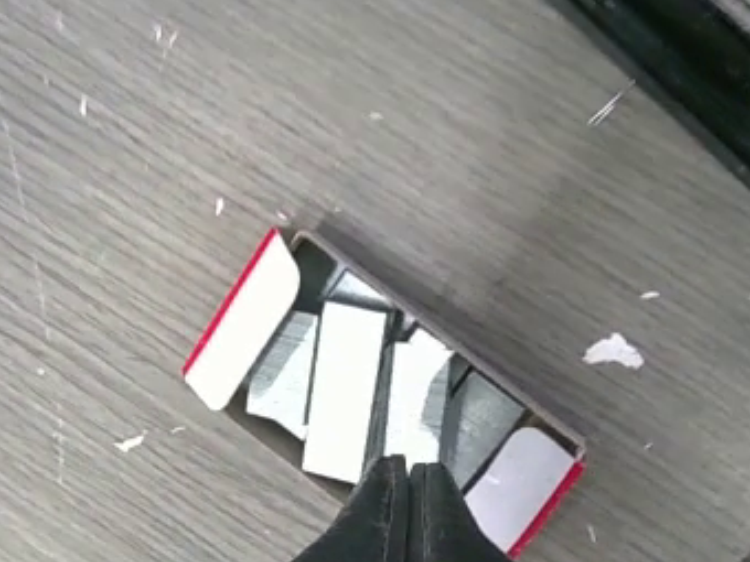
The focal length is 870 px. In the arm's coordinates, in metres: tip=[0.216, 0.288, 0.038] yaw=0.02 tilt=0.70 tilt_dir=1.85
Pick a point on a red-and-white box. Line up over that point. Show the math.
Red-and-white box: pixel (532, 466)
Going straight down, the gripper lands at: (429, 449)
Gap right in the image ~ 0.019 m
Gap up in the image ~ -0.002 m
Image right, in the arm's axes = (cos(yaw), sin(yaw)) = (cos(0.02), sin(0.02)) = (1.000, 0.020)
Image up, in the arm's axes = (-sin(yaw), cos(yaw)) = (-0.020, 1.000)
Move = gap right * image right + gap up * image up = 0.019 * (1.000, 0.020) + (-0.002) * (-0.020, 1.000) = (0.019, -0.002) m
Goal = tip + move = (0.216, 0.288) + (0.019, -0.002) = (0.235, 0.286) m
Distance to move = sqrt(0.019**2 + (-0.002)**2) = 0.019 m
Lined up before the move (within 0.02 m)? 0.019 < 0.02, so yes
